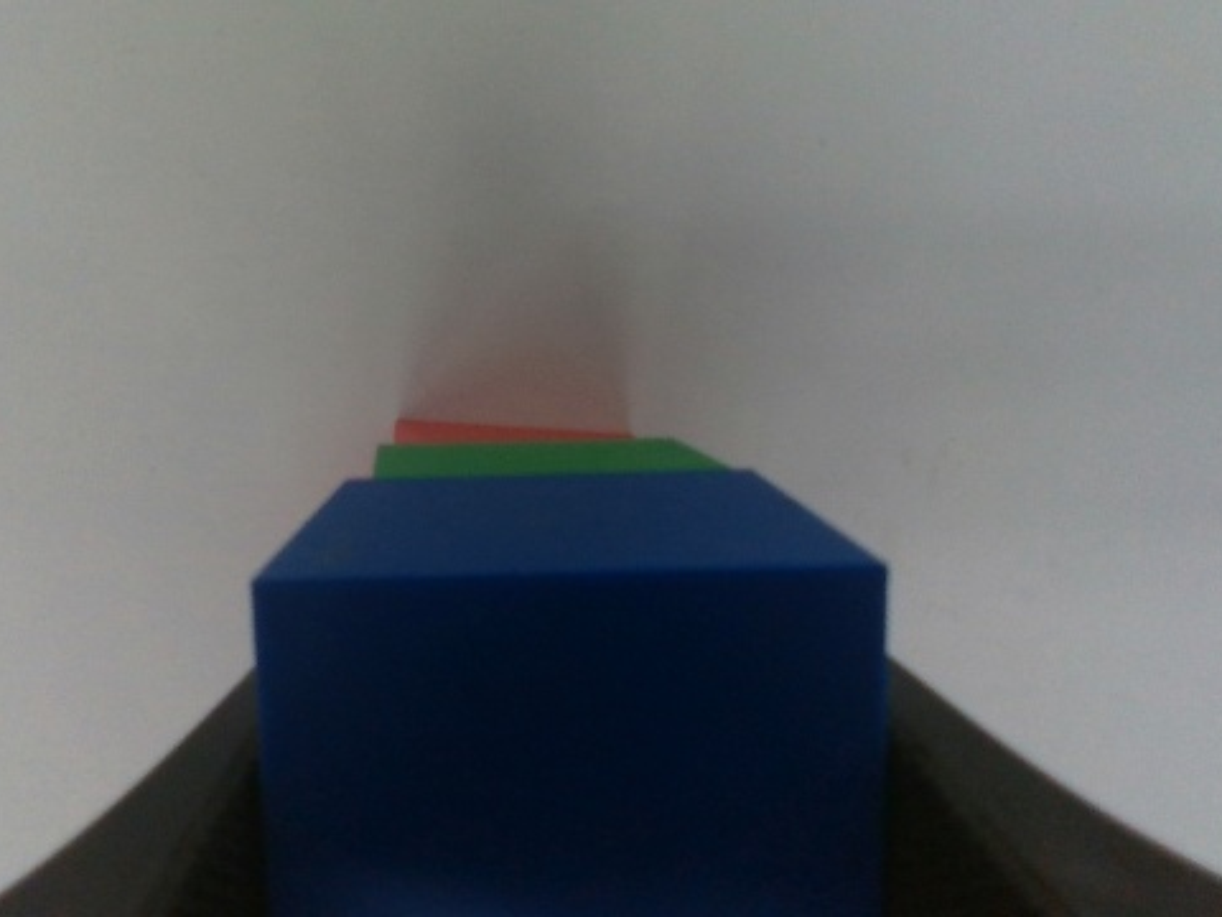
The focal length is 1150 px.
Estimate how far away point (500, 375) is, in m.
0.236
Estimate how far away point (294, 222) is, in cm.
22.9
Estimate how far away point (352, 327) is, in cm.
23.2
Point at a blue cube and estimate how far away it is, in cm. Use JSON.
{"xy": [574, 689], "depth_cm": 9.7}
